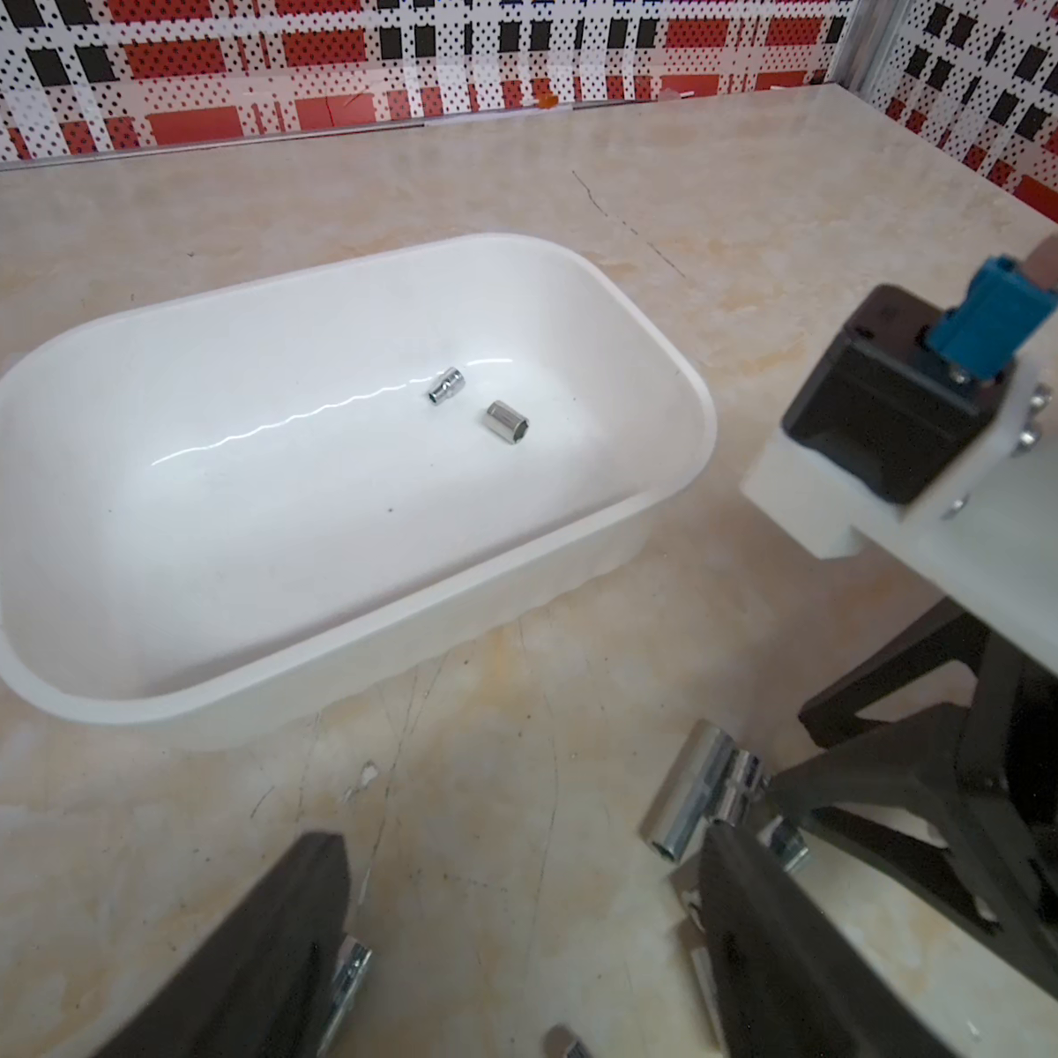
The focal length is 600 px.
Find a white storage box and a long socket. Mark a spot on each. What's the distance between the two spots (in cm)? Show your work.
White storage box: at (11, 569), depth ≈ 17.3 cm
Long socket: at (690, 789), depth ≈ 20.9 cm
Offset in the image plane ≈ 22.1 cm
Depth offset = 20.9 - 17.3 = 3.6 cm
Straight-line distance = sqrt(offset in the image plane^2 + depth offset^2) = sqrt(22.1^2 + 3.6^2) = 22.4 cm
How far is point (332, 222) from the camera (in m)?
0.41
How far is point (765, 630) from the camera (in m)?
0.25
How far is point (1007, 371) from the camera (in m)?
0.12
